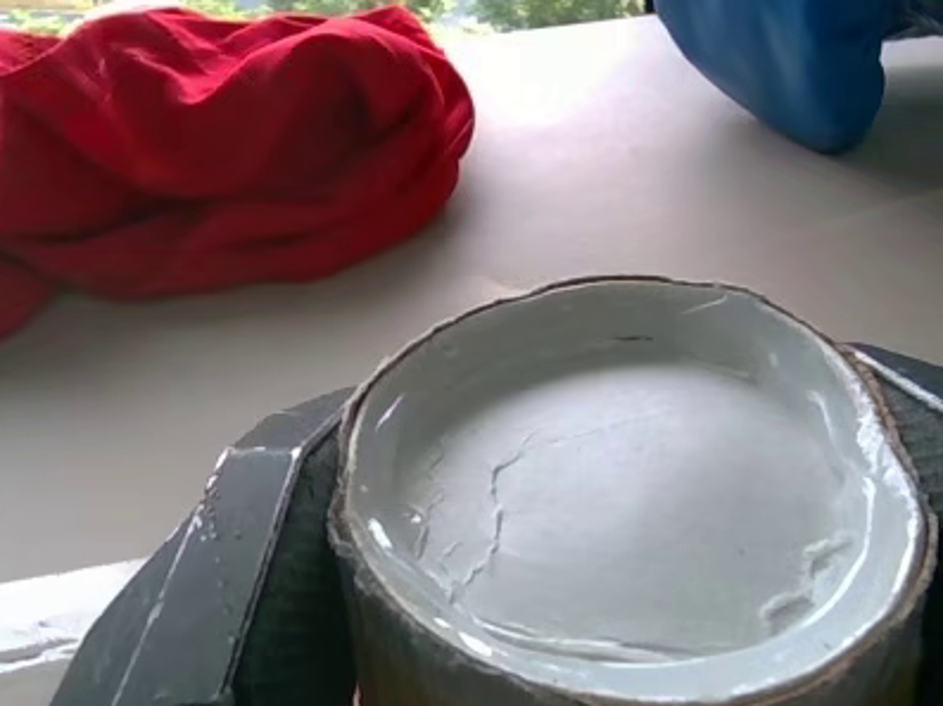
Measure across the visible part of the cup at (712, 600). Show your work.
Physical span ~ 4.1 cm
Endpoints: (352, 600), (920, 600)
Span in pixels = 920 - 352 = 568 px
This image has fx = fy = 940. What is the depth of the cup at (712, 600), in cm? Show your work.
Distance from the camera = focal length * physical span / span in pixels = 940 * 4.1 / 568 = 6.8 cm
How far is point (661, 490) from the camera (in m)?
0.077
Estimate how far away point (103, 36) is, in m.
0.280
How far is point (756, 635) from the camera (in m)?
0.066
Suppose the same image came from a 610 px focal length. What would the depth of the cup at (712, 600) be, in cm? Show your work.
Distance from the camera = focal length * physical span / span in pixels = 610 * 4.1 / 568 = 4.4 cm
